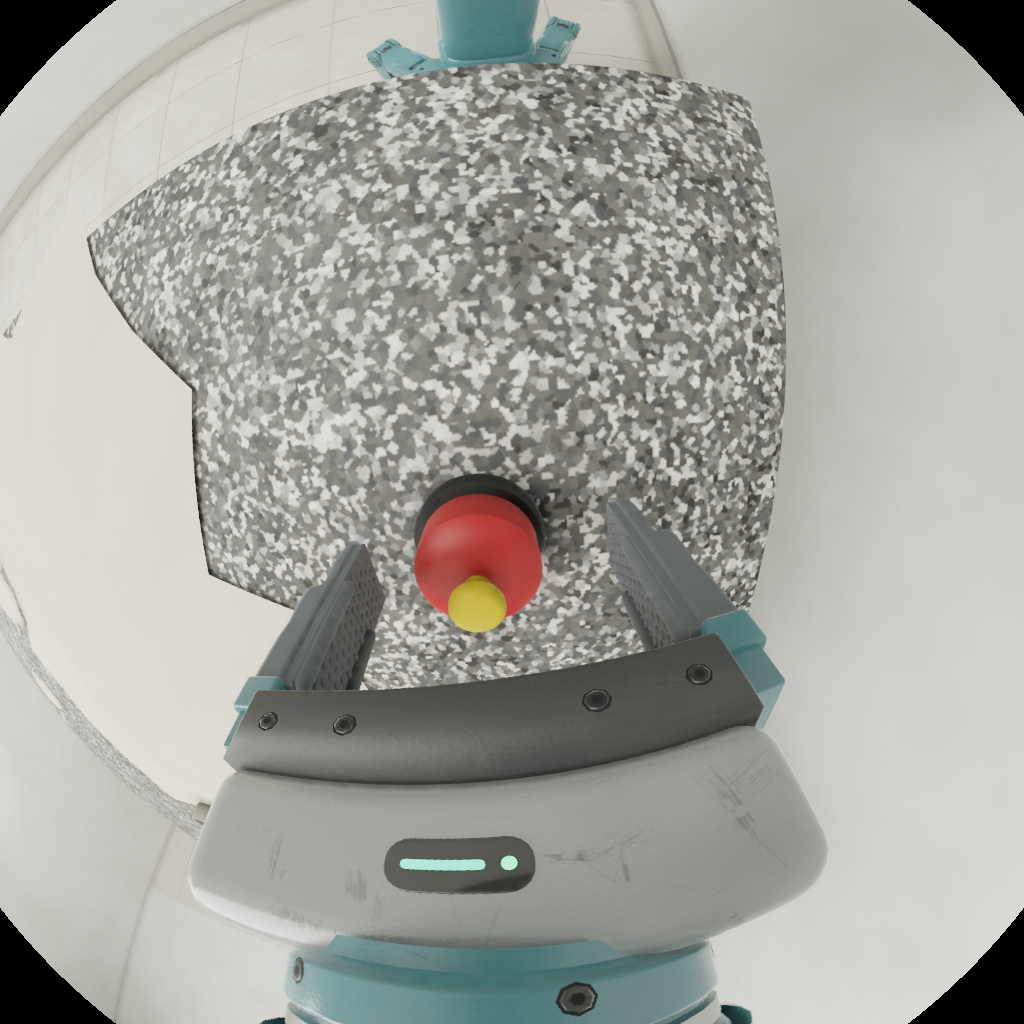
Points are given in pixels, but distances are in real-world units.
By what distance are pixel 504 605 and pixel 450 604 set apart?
0.020 metres

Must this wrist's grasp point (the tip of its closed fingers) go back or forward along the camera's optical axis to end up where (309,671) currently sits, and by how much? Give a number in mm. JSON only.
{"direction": "back", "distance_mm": 67}

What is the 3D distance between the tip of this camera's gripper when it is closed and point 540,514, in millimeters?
50

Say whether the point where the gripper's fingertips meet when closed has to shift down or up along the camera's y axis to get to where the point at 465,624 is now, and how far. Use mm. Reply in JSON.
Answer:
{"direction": "down", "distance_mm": 26}

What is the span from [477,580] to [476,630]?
2.0cm

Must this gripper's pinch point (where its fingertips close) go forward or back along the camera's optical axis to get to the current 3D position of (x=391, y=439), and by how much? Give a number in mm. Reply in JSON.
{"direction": "forward", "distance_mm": 25}

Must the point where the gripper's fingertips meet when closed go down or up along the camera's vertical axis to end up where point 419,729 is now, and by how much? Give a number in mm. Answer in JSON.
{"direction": "down", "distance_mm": 19}

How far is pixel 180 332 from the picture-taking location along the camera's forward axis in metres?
0.141

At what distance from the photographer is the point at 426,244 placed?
5.55 inches

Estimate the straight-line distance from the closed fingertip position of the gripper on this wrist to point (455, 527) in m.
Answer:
0.017

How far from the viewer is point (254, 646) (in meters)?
0.224

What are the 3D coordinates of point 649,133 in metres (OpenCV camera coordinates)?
(0.067, -0.185, 0.117)

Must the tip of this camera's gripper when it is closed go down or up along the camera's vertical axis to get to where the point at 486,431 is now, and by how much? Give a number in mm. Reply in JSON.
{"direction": "up", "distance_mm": 54}

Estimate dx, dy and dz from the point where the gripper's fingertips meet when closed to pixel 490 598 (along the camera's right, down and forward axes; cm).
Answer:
(0.1, 1.5, -1.4)

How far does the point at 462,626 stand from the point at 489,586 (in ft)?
0.064

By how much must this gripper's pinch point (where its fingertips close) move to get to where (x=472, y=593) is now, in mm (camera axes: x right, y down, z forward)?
(-5, 13, -15)

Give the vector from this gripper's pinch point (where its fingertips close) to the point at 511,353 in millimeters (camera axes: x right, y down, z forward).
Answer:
(9, -87, 12)

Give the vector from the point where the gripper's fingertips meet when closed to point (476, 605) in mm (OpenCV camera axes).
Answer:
(-4, 18, -13)

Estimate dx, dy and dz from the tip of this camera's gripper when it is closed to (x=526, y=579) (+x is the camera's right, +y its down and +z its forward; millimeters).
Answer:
(15, 12, 11)

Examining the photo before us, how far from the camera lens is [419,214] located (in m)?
0.134
